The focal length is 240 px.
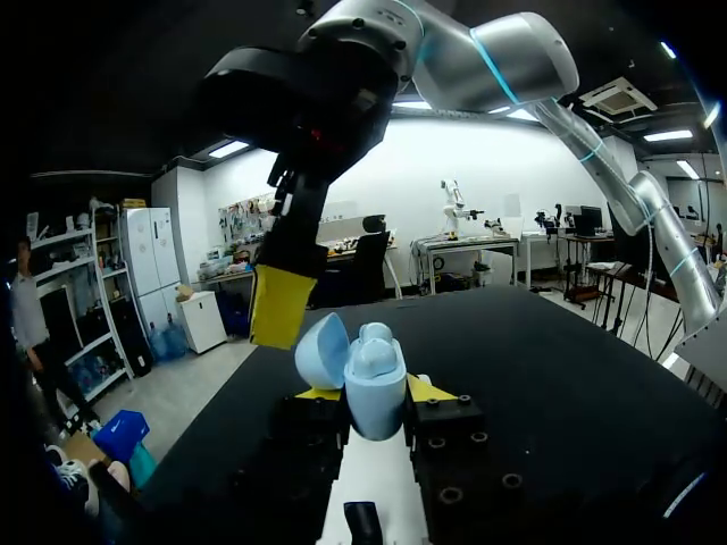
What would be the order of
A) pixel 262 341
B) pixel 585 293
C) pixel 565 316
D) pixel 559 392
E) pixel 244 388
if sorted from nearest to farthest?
pixel 262 341 → pixel 559 392 → pixel 244 388 → pixel 565 316 → pixel 585 293

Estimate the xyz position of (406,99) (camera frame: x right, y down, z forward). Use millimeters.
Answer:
(312, -2248, 2234)

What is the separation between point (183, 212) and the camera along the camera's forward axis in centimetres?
248.3

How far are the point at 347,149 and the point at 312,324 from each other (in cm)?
52.7

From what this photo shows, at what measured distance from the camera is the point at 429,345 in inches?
15.84

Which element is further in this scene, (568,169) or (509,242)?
(568,169)

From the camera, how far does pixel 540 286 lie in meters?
2.81

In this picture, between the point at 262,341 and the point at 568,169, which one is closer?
the point at 262,341

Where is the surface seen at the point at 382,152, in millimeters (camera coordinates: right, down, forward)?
(27, -1749, 2806)

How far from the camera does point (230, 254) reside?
9.913ft

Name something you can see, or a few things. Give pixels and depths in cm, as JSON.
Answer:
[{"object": "case", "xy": [375, 390], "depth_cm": 7.7}]

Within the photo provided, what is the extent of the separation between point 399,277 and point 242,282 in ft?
7.01

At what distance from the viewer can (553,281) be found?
2888 millimetres

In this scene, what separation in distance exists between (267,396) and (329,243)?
2.74 meters

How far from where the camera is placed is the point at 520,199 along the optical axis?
273.8 cm

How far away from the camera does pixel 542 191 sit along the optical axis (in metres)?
2.70

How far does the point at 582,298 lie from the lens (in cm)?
207.1

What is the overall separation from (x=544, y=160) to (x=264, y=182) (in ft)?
13.60
